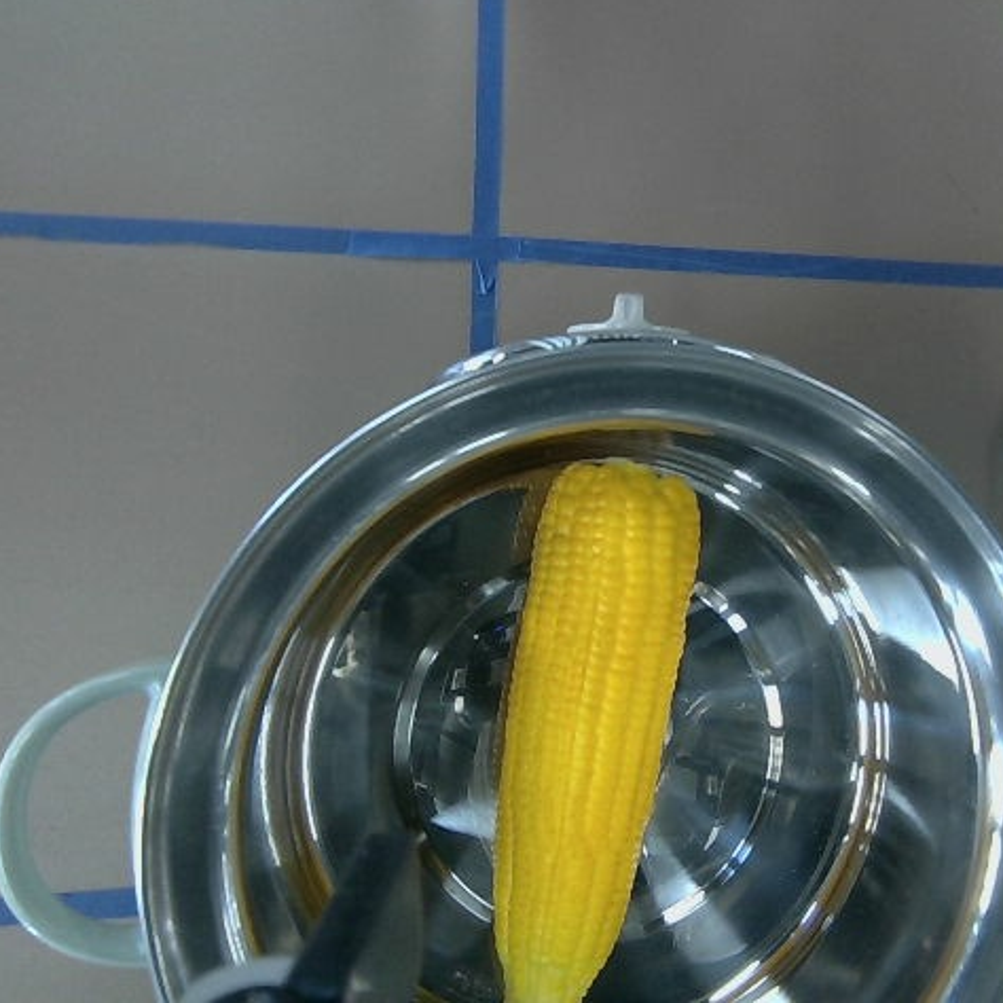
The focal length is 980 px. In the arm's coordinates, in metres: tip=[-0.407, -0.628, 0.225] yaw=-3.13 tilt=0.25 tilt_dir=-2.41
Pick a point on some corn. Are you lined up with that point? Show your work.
Corn: pixel (618, 527)
Going straight down, the gripper lands at: (592, 724)
Gap right in the picture ≈ 0.008 m
Gap up in the picture ≈ 0.057 m
Picture right, in the arm's axes = (cos(yaw), sin(yaw)) = (cos(-3.13), sin(-3.13)) = (-1.000, -0.012)
Picture up, in the arm's axes = (-sin(yaw), cos(yaw)) = (0.012, -1.000)
Move = gap right × picture right + gap up × picture up = 0.008 × (-1.000, -0.012) + 0.057 × (0.012, -1.000) = (-0.007, -0.057) m
New position = tip + move = (-0.407, -0.628) + (-0.007, -0.057) = (-0.414, -0.685) m
Distance to move = √((-0.007)² + (-0.057)²) = 0.057 m
Lined up (within 0.02 m)? 0.057 ≥ 0.02, so no
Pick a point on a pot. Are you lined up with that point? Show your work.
Pot: pixel (872, 722)
Going straight down, the gripper lands at: (592, 724)
Gap right in the picture ≈ 0.095 m
Gap up in the picture ≈ -0.006 m
Picture right, in the arm's axes = (cos(yaw), sin(yaw)) = (cos(-3.13), sin(-3.13)) = (-1.000, -0.012)
Picture up, in the arm's axes = (-sin(yaw), cos(yaw)) = (0.012, -1.000)
Move = gap right × picture right + gap up × picture up = 0.095 × (-1.000, -0.012) + (-0.006) × (0.012, -1.000) = (-0.095, 0.005) m
New position = tip + move = (-0.407, -0.628) + (-0.095, 0.005) = (-0.502, -0.623) m
Distance to move = √((-0.095)² + 0.005²) = 0.095 m
Lined up (within 0.02 m)? 0.095 ≥ 0.02, so no
